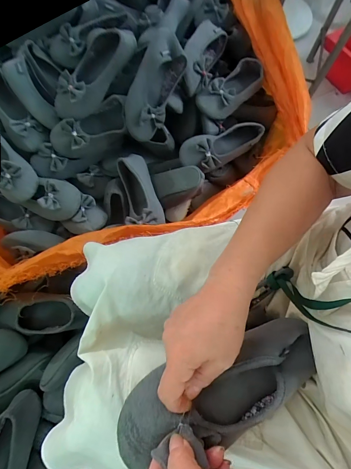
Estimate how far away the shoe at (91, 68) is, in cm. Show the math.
Opposite edges: (119, 29), (62, 118)
Physical size across the line of sight: about 26.3 cm
Size in the image = sqrt((119 - 62)^2 + (118 - 29)^2) = 106 px
Focal length: about 270 px
Depth = focal length * physical size / size in the image = 270 * 26.3 / 106 = 67.0 cm
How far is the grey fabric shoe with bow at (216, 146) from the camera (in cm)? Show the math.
Opposite edges: (179, 160), (264, 132)
Physical size across the line of sight: about 23.5 cm
Size in the image = sqrt((264 - 179)^2 + (160 - 132)^2) = 89 px
Depth = focal length * physical size / size in the image = 270 * 23.5 / 89 = 71.3 cm
